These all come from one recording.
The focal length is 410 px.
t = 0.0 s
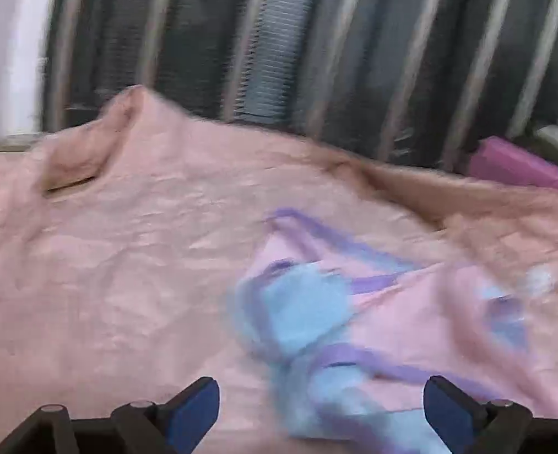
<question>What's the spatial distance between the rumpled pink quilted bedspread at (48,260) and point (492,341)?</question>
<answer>0.351 m.</answer>
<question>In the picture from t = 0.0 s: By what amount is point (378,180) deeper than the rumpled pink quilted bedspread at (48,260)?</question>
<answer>0.306 m.</answer>
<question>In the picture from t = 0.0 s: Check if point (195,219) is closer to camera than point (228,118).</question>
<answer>Yes.</answer>
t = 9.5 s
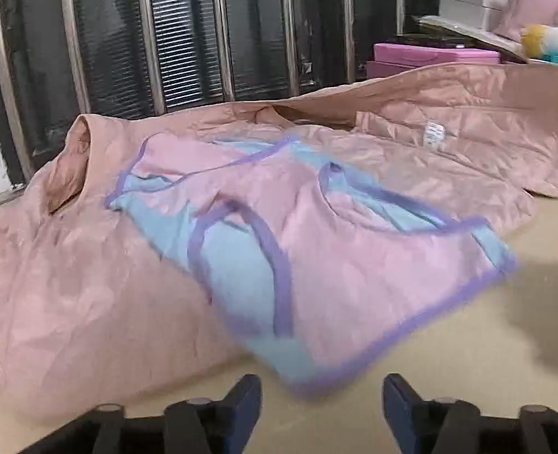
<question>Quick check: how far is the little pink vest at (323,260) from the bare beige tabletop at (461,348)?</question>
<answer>0.129 m.</answer>
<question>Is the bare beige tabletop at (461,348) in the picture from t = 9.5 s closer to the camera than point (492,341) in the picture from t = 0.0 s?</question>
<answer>Yes.</answer>
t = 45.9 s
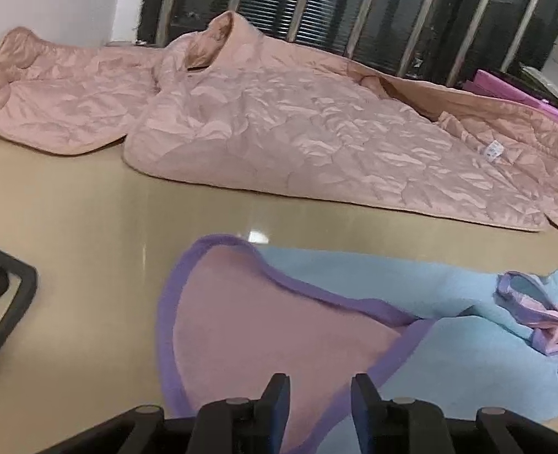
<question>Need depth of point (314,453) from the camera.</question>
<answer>0.162 m.</answer>
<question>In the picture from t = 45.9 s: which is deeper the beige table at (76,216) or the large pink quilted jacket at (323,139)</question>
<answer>The large pink quilted jacket.</answer>
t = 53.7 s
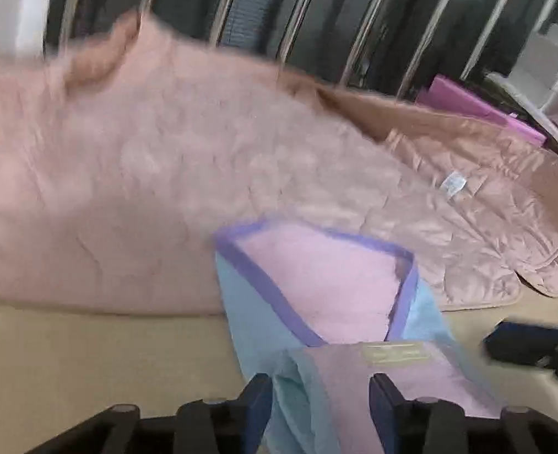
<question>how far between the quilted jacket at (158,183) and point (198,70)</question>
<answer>0.376 m.</answer>
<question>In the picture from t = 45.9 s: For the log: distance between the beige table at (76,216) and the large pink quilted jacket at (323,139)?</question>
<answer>0.298 m.</answer>
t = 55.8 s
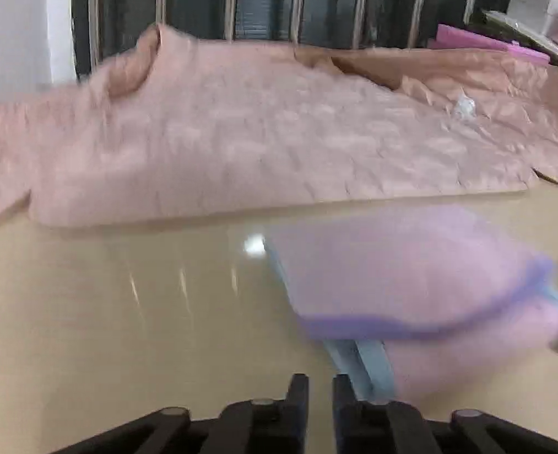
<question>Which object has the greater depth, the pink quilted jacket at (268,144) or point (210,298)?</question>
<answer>The pink quilted jacket at (268,144).</answer>
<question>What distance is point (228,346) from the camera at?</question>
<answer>0.205 m.</answer>
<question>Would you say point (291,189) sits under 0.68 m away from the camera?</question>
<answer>Yes.</answer>
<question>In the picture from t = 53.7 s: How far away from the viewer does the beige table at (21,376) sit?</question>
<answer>0.169 m.</answer>
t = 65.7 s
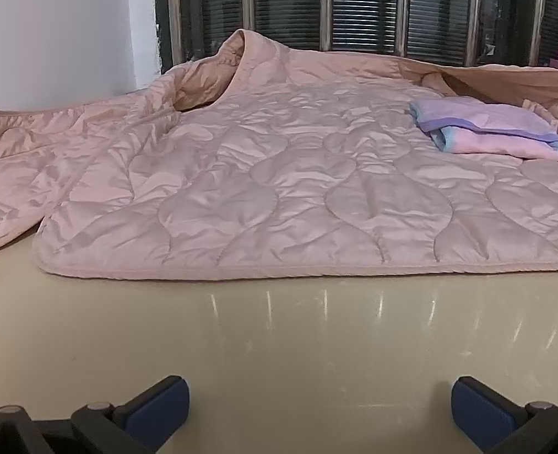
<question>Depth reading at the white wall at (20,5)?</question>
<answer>0.420 m.</answer>
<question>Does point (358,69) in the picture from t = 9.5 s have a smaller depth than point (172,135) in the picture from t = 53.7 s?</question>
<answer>No.</answer>
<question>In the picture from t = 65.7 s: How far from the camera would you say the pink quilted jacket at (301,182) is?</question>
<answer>0.303 m.</answer>
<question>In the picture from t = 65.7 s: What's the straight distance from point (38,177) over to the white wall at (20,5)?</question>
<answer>0.284 m.</answer>
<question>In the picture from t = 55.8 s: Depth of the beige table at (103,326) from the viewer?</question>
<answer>0.213 m.</answer>
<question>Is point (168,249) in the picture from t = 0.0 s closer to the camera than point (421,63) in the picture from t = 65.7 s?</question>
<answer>Yes.</answer>
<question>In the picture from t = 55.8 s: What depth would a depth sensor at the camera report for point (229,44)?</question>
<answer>0.738 m.</answer>
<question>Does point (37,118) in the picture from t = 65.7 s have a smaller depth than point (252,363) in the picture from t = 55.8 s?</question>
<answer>No.</answer>
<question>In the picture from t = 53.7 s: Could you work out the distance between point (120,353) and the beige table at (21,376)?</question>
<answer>0.057 m.</answer>
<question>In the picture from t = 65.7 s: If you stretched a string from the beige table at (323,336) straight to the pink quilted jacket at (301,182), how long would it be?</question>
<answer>0.148 m.</answer>
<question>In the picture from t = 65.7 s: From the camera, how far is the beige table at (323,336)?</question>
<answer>0.180 m.</answer>
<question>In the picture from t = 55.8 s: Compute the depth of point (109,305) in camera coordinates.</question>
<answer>0.228 m.</answer>
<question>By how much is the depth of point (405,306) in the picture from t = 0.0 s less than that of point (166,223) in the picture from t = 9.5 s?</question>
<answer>0.092 m.</answer>
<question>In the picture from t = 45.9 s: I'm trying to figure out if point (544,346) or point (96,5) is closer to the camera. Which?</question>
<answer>Point (544,346).</answer>
